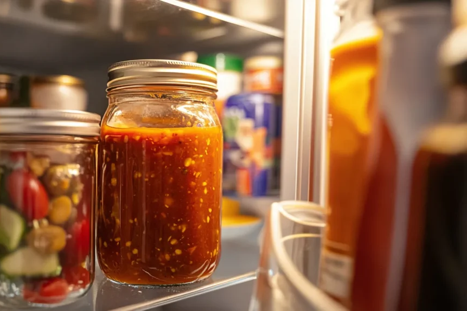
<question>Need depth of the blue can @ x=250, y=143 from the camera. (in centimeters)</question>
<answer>About 57.1 cm</answer>
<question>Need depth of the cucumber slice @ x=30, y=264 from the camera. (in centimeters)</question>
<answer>About 38.9 cm</answer>
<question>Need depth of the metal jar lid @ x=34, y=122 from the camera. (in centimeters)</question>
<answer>About 39.2 cm</answer>
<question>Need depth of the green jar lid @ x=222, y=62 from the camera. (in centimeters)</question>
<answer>About 60.1 cm</answer>
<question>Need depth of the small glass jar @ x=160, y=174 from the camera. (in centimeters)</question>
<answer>About 43.2 cm</answer>
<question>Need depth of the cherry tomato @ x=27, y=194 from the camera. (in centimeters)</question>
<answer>About 39.0 cm</answer>
